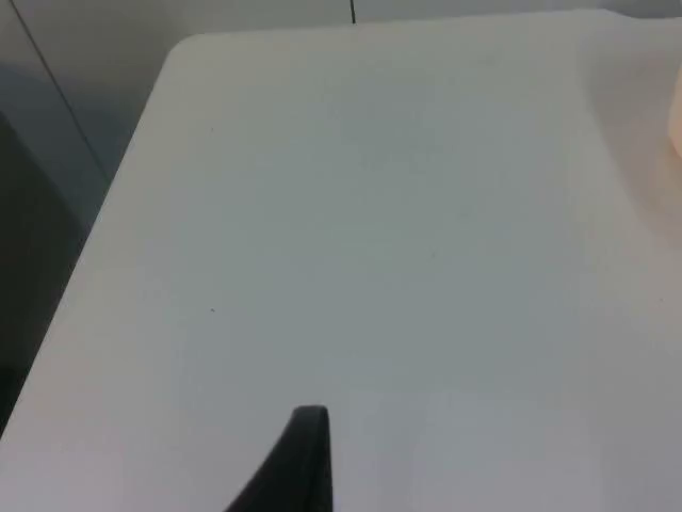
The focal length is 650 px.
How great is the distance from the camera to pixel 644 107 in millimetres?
598

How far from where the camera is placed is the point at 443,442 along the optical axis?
0.389 m

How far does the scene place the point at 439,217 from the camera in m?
0.521

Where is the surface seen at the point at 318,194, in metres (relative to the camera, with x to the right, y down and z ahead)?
(-0.023, -0.062, 0.555)

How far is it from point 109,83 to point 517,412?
0.664 meters

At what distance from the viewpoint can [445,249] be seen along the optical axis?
0.497 meters

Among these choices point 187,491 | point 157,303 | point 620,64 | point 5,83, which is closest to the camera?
point 187,491

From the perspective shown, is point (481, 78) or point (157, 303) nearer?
point (157, 303)

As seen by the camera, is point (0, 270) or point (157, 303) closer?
point (157, 303)

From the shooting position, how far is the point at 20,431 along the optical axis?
0.423 m

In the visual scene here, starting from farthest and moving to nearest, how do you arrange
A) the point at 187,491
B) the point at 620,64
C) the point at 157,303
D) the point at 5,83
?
the point at 5,83, the point at 620,64, the point at 157,303, the point at 187,491

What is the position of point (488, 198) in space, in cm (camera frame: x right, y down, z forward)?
(11.6, -5.6, 53.1)

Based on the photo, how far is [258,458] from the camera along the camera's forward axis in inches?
15.48

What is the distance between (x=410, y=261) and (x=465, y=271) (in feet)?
0.134

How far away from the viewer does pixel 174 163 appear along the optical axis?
0.604m

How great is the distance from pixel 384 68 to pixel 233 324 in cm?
35.1

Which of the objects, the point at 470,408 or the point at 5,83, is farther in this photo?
the point at 5,83

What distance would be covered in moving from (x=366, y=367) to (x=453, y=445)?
0.076 metres

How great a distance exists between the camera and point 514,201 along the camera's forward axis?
526mm

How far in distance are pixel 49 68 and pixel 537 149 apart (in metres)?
0.602

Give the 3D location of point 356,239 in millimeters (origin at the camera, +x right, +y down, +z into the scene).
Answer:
(9, -22, 513)

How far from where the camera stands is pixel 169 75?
28.03 inches

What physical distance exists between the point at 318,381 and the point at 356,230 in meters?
0.142
